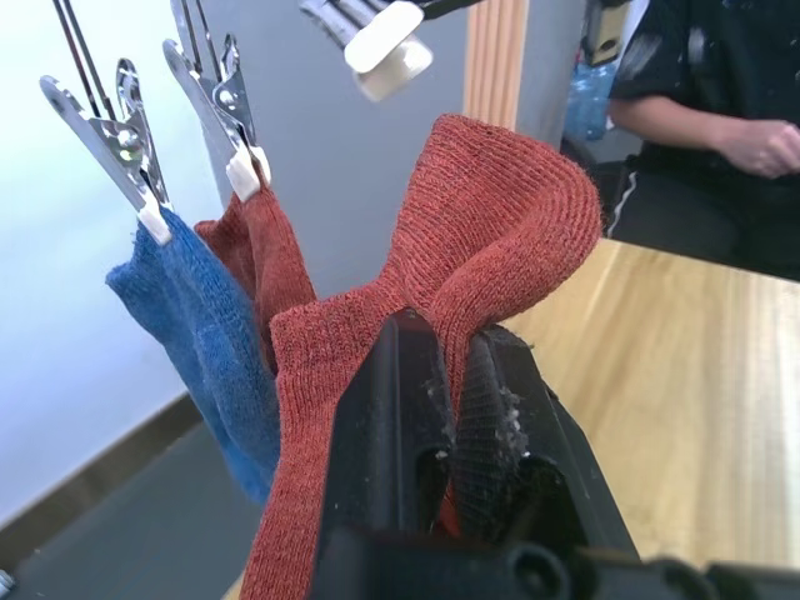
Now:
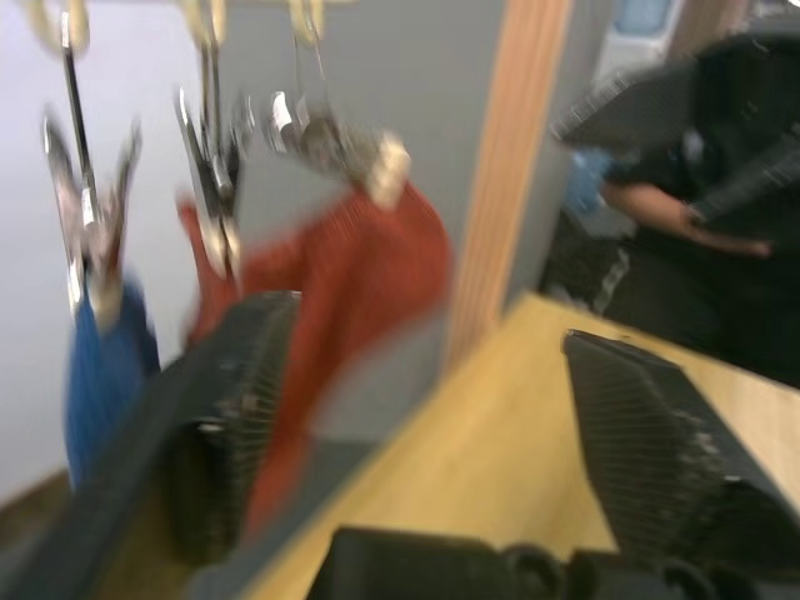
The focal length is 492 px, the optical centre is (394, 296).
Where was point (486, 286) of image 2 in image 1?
hidden
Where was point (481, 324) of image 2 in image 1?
hidden
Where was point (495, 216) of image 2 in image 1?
hidden
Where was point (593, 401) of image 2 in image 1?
on the gripper
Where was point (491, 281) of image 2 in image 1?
hidden
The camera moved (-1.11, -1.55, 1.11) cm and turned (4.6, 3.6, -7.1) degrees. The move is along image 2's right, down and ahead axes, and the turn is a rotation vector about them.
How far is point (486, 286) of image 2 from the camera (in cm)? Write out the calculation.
Same point in image 1: hidden, so can't triangulate
Depth ≈ 55.8 cm
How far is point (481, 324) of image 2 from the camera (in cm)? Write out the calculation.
Same point in image 1: hidden, so can't triangulate
Depth ≈ 59.1 cm
